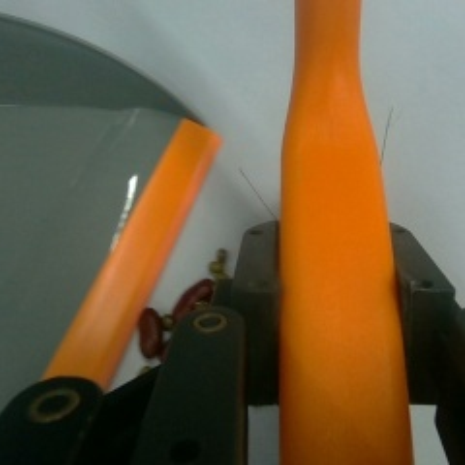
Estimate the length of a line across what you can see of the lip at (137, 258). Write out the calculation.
Real size ≈ 1.8 cm
Opposite edges: (114, 246), (162, 271)
Size in pixels = √((162 - 114)² + (271 - 246)²) = 54 px
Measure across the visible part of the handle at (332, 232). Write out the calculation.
Real size ≈ 2.3 cm
Opposite edges: (280, 234), (390, 231)
Size in pixels = √((390 - 280)² + (234 - 231)²) = 110 px
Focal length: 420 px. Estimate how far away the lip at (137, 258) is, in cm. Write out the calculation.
Distance from the camera = focal length · real size / size in pixels = 420 · 1.8 / 54 = 14.0 cm
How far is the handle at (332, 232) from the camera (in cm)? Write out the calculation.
Distance from the camera = focal length · real size / size in pixels = 420 · 2.3 / 110 = 8.8 cm
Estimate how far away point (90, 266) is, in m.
0.143
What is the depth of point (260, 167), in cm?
16.6
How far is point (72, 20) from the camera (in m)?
0.186
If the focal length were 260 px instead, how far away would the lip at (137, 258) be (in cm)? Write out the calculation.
Distance from the camera = focal length · real size / size in pixels = 260 · 1.8 / 54 = 8.7 cm
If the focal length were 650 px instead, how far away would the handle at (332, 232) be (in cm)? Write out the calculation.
Distance from the camera = focal length · real size / size in pixels = 650 · 2.3 / 110 = 13.6 cm
